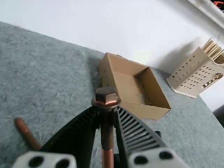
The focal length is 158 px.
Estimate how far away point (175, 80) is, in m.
0.561
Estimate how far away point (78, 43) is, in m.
0.448
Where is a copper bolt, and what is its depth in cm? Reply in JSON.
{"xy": [106, 98], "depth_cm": 10.3}
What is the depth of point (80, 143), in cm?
8.9
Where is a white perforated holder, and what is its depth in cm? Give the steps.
Pixel: (197, 72)
Endpoints: (178, 93), (212, 59)
Apparent span = sqrt((212 - 178)^2 + (93 - 59)^2) = 48 px
True span ≈ 15.5 cm
Distance from the camera = focal length * true span / apparent span = 158 * 15.5 / 48 = 51.0 cm
